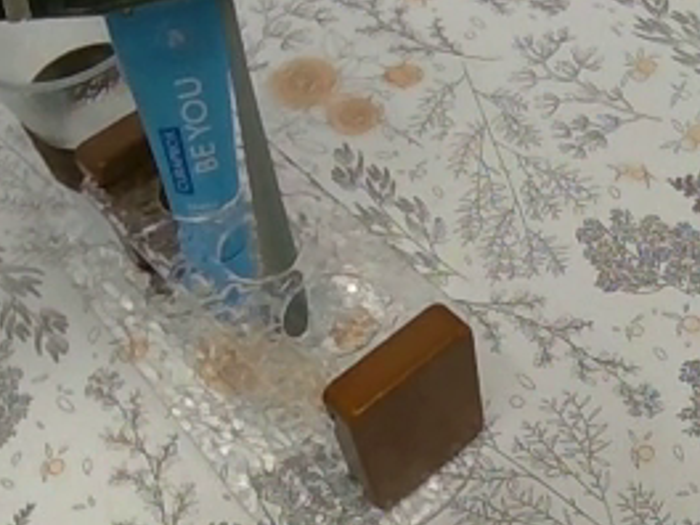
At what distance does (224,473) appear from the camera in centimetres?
46.1

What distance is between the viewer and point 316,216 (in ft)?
1.791

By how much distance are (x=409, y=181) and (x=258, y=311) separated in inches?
4.60

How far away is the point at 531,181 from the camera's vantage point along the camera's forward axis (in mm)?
538

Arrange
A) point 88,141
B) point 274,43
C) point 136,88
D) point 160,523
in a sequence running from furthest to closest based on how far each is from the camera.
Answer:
point 274,43 → point 88,141 → point 160,523 → point 136,88

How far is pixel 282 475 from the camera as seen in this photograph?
1.492 ft

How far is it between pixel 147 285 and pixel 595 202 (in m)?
0.224

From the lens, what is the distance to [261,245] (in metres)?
0.454

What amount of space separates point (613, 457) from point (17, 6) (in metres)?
0.276

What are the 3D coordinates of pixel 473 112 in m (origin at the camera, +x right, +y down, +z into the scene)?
(0.068, -0.080, 0.575)

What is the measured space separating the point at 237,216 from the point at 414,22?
223mm

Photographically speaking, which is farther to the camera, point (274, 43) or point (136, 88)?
point (274, 43)

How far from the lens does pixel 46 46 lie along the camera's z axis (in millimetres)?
513

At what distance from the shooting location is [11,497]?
473 mm

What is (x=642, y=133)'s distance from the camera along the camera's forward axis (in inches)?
21.50

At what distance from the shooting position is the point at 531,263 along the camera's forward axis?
50.5 cm

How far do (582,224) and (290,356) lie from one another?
0.514 feet

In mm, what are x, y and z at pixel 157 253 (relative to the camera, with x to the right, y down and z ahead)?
(-79, -2, 462)

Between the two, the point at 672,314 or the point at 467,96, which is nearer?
the point at 672,314

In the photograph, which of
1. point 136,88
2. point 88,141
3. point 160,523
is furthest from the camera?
point 88,141

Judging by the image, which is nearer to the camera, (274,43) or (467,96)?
(467,96)

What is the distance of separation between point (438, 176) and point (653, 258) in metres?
0.121

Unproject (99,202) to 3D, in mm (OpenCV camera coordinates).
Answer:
(-106, -24, 483)
